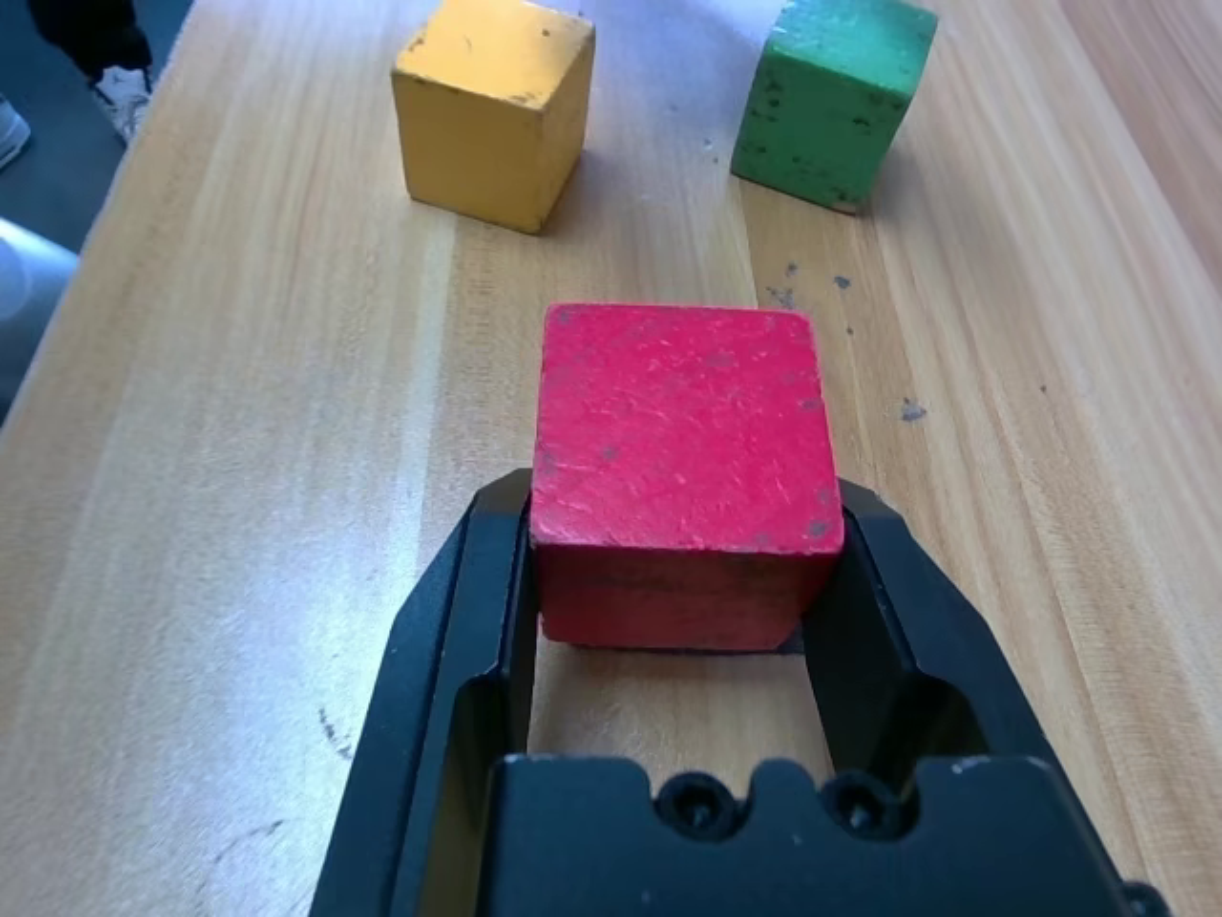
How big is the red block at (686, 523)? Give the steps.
Physical size: about 5.3 cm
Edges: (683, 646), (693, 308)
Size in pixels = sqrt((693 - 683)^2 + (646 - 308)^2) = 338 px
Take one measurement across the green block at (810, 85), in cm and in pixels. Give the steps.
Physical size: about 3.8 cm
Edges: (759, 68), (901, 117)
Size in pixels = sqrt((901 - 759)^2 + (117 - 68)^2) = 150 px
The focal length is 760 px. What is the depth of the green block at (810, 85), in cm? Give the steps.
Depth = focal length * physical size / size in pixels = 760 * 3.8 / 150 = 19.3 cm
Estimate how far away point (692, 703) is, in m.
0.145
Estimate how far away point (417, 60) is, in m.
0.175
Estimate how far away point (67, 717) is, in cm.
13.4
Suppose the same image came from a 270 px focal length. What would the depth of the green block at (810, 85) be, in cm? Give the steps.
Depth = focal length * physical size / size in pixels = 270 * 3.8 / 150 = 6.8 cm
